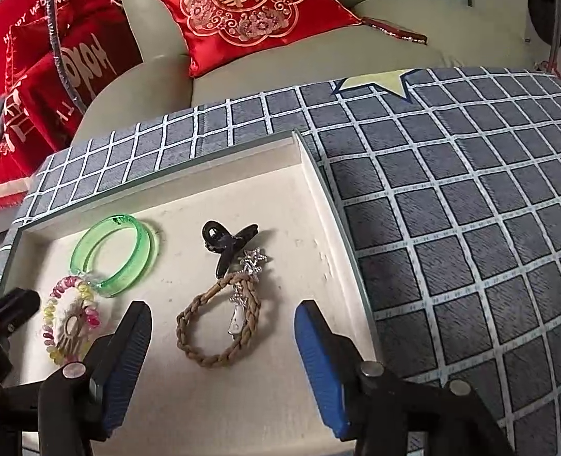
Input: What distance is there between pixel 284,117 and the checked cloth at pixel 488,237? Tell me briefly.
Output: The distance of pixel 284,117 from the checked cloth at pixel 488,237 is about 0.214 metres.
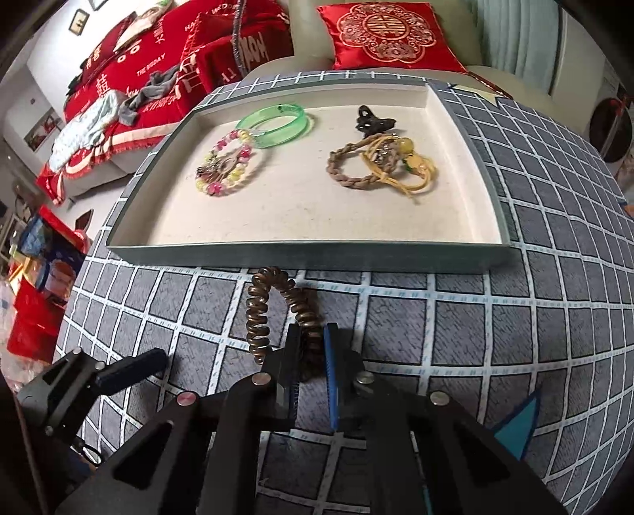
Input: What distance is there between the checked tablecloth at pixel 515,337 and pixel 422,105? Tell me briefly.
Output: The distance of the checked tablecloth at pixel 515,337 from pixel 422,105 is about 0.245 metres.
